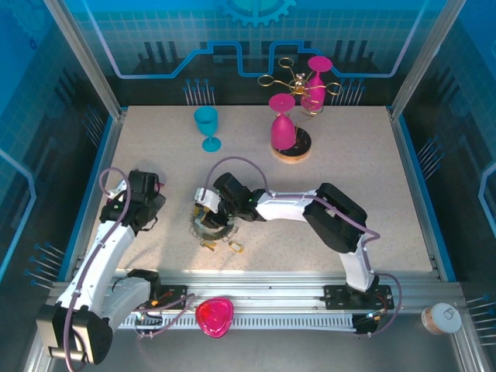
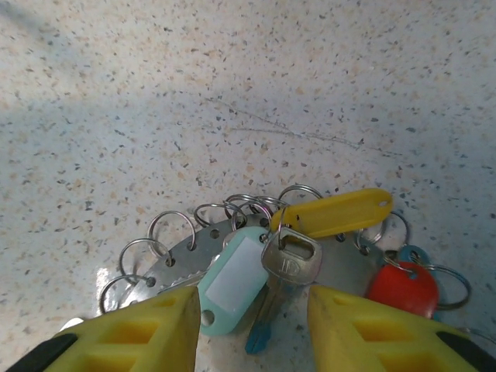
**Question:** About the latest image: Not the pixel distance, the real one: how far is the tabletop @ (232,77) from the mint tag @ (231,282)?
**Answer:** I'd say 114 mm.

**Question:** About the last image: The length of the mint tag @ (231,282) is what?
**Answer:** Somewhere around 48 mm.

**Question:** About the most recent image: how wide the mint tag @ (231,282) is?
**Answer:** Maybe 23 mm.

